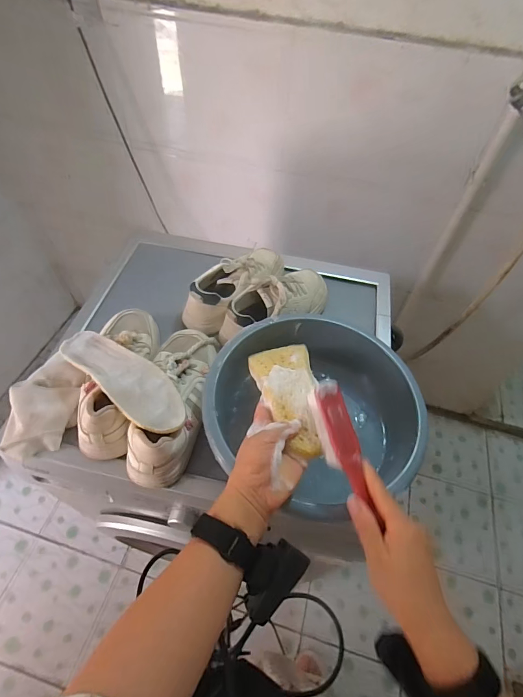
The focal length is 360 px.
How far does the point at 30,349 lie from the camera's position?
150.5 cm

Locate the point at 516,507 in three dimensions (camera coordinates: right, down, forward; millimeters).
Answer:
(979, 609, 1393)

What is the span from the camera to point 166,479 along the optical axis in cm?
49.4

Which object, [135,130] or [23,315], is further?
[23,315]

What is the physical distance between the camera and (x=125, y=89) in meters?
0.952

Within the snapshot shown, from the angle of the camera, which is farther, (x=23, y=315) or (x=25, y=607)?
(x=23, y=315)

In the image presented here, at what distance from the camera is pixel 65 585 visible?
1116 millimetres

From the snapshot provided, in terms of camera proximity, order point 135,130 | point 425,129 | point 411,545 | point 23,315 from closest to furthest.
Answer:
point 411,545 → point 425,129 → point 135,130 → point 23,315

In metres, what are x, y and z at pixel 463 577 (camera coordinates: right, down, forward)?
(0.693, 0.785, 1.246)

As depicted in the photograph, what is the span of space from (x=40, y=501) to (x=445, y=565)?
57.87 inches

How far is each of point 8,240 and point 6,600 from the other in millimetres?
1201

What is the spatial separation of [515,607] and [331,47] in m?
1.713

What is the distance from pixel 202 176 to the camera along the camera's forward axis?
1.085 meters

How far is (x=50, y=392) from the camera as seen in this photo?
56.9cm

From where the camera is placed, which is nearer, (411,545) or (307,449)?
(411,545)

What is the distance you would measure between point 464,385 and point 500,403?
26.6 centimetres

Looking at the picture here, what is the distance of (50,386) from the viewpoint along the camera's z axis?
57.9cm

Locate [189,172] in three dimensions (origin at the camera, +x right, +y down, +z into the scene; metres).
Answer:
(-0.215, -0.528, 1.089)

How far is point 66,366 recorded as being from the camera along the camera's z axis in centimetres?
59.6

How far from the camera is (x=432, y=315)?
119.9 centimetres

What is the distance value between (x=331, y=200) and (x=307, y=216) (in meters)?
0.083

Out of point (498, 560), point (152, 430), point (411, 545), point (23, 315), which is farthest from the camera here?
point (23, 315)

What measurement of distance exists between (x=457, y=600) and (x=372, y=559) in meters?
1.185
